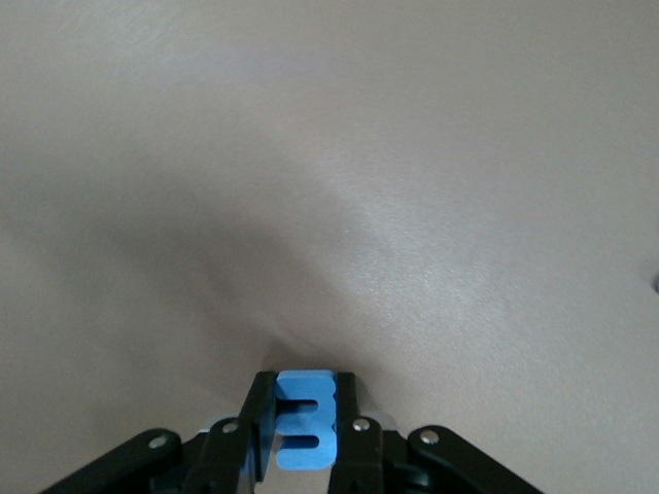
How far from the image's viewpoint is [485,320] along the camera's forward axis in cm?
15.7

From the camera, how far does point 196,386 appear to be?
15.3cm

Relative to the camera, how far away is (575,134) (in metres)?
0.16

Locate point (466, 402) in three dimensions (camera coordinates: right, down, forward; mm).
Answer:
(54, 62, 158)

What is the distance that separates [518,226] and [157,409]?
0.16 metres

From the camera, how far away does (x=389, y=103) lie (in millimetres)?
152

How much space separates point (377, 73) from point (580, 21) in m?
0.08

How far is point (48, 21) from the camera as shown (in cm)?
14.6

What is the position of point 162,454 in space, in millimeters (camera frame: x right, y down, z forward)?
(-45, 54, 104)

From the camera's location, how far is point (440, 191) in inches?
6.08

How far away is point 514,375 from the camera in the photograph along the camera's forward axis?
15.8 cm

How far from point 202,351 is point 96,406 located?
46 millimetres

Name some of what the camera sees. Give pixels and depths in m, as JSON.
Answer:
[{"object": "blue letter", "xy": [305, 419], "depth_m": 0.149}]

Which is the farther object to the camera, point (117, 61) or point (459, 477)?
point (117, 61)

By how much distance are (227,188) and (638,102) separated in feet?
0.54

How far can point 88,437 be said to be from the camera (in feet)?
0.50

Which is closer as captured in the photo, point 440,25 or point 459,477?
point 459,477
